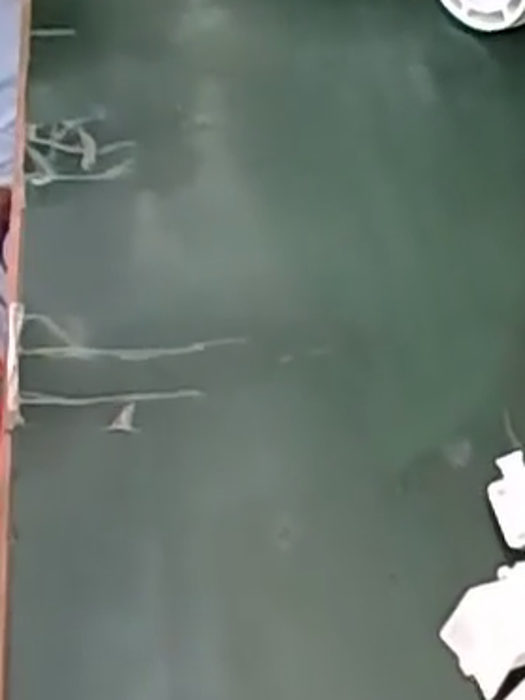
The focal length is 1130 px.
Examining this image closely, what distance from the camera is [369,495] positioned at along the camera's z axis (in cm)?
33.2

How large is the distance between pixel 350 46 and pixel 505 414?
0.196 meters

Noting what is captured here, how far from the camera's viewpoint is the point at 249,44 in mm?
471

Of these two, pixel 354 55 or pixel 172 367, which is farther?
pixel 354 55

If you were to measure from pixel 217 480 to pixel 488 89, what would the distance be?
0.214m

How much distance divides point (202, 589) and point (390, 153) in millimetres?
193

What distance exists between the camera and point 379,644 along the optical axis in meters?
0.303

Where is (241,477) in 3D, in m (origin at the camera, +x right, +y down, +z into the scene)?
(-0.006, 0.036, 0.332)

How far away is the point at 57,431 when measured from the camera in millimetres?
335

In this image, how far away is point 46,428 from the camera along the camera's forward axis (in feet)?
1.100

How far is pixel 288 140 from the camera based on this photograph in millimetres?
434

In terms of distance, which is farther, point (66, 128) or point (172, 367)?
point (66, 128)

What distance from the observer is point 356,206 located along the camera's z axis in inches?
16.51

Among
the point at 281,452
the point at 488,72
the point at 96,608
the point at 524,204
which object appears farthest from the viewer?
the point at 488,72

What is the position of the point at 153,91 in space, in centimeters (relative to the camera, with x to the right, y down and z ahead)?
(-4.3, -10.1, 43.5)

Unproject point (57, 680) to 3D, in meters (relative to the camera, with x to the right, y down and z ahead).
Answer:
(-0.050, 0.081, 0.293)

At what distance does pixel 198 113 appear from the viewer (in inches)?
16.60

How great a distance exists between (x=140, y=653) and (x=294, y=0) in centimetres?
30.1

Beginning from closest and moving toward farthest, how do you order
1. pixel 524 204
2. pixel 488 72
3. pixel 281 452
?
1. pixel 281 452
2. pixel 524 204
3. pixel 488 72

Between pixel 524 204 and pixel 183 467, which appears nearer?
pixel 183 467

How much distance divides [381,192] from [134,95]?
10.3cm

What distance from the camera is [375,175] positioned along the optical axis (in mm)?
425

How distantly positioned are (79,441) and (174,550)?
0.043m
